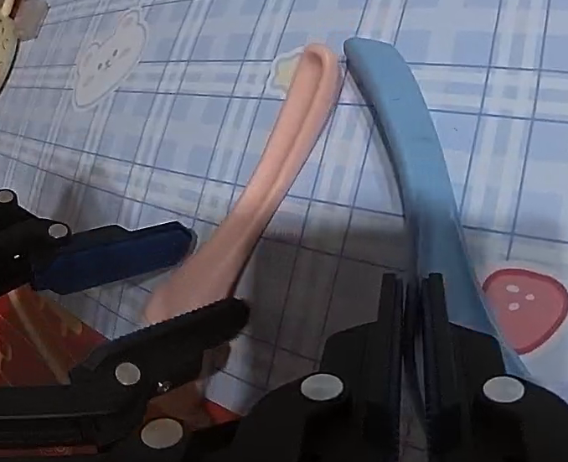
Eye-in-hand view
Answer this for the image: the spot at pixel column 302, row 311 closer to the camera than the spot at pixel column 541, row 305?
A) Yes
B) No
B
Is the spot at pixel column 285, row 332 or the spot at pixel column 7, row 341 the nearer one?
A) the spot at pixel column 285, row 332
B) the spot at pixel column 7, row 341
A
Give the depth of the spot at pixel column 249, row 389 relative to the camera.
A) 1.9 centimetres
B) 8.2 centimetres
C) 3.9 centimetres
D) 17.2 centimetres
D
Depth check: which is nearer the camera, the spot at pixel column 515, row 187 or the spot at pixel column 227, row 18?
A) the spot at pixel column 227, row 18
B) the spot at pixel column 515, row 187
B
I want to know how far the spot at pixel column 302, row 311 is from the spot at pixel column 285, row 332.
1.0 centimetres
